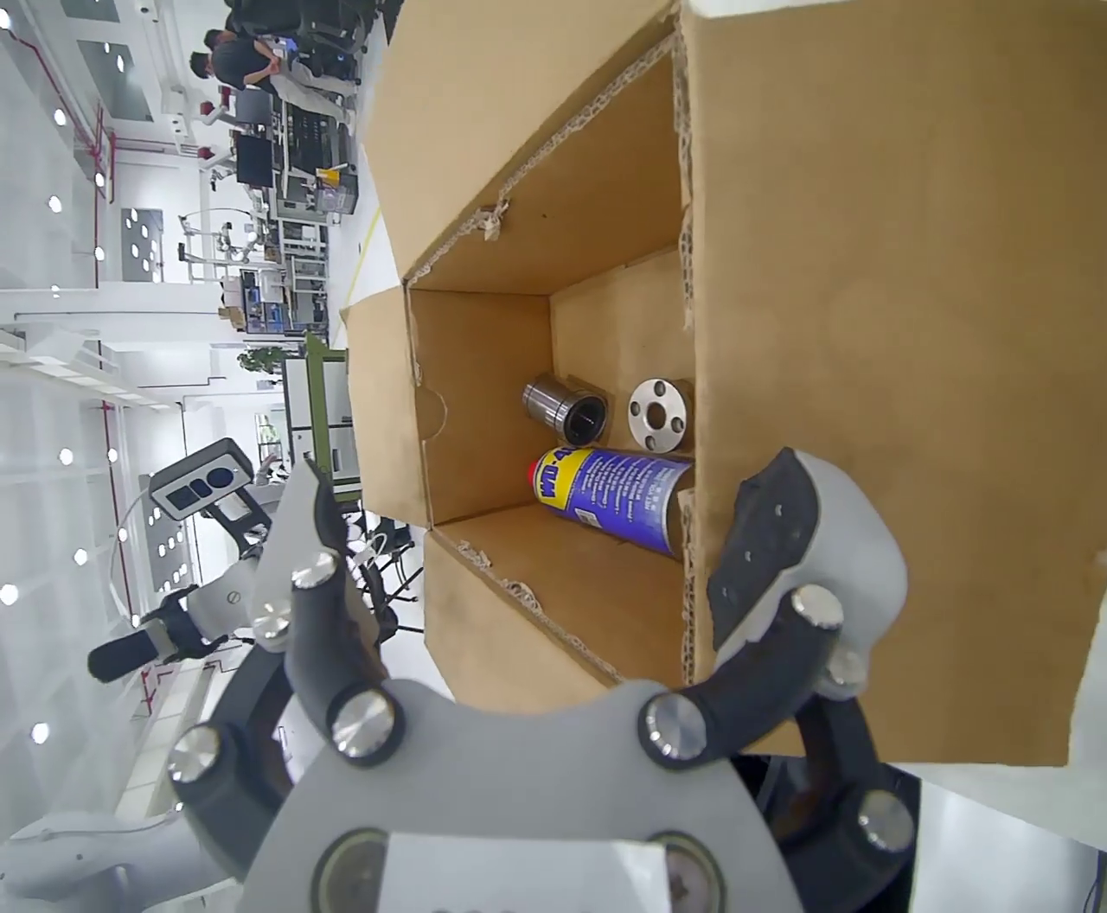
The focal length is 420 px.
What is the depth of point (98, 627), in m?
4.886
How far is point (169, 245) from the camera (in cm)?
543.4
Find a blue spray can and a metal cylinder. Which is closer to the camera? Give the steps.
Blue spray can: at (615, 494), depth ≈ 29.5 cm
Metal cylinder: at (565, 412), depth ≈ 36.0 cm
Depths: 29.5 < 36.0
Closer to the camera: blue spray can
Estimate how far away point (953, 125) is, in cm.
9.1
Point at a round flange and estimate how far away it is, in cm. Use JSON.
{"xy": [661, 418], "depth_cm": 31.8}
